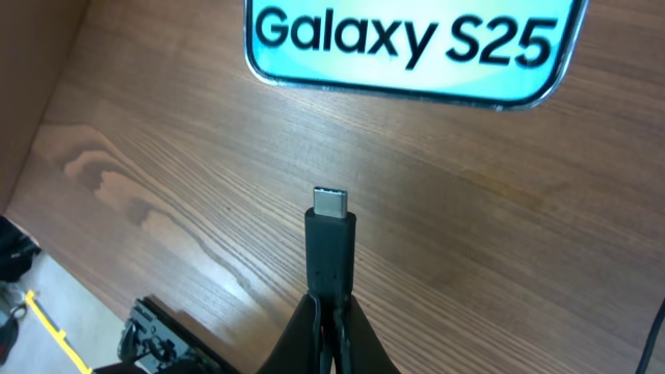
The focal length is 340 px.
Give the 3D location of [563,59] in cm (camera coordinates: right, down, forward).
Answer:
(4.5, -2.4, 6.4)

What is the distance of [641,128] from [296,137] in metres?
0.371

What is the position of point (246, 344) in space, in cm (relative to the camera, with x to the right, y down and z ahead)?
(-11.0, 21.1, 44.8)

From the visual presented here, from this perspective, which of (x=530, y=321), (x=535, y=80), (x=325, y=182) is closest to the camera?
(x=535, y=80)

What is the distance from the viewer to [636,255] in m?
0.317

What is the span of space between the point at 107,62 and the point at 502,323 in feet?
2.372

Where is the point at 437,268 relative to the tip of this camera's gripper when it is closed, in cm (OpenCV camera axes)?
(12.2, 5.7, 28.1)

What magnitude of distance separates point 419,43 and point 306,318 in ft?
0.213

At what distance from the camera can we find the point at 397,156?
1.325 feet

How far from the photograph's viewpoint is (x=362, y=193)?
41.3cm

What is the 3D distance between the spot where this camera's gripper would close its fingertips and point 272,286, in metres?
0.368

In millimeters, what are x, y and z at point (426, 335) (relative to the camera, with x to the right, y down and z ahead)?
(108, 165, 373)

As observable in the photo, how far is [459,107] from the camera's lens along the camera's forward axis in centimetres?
38.6

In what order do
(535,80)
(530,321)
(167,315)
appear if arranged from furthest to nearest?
(167,315)
(530,321)
(535,80)

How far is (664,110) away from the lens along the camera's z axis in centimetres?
32.2

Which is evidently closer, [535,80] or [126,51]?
[535,80]

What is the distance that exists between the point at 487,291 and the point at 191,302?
1.287 feet

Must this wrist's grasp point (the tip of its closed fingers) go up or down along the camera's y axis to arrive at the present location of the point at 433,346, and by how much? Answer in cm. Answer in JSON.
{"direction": "down", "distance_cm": 14.2}

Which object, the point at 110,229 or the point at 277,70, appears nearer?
the point at 277,70

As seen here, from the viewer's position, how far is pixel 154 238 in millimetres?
518

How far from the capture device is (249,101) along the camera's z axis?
0.483 meters

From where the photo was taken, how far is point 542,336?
1.102ft

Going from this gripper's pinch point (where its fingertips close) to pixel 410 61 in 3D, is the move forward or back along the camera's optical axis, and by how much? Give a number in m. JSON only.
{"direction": "back", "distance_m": 0.022}

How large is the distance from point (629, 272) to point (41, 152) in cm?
90.1

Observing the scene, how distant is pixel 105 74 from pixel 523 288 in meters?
0.715

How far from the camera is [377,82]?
7.6cm
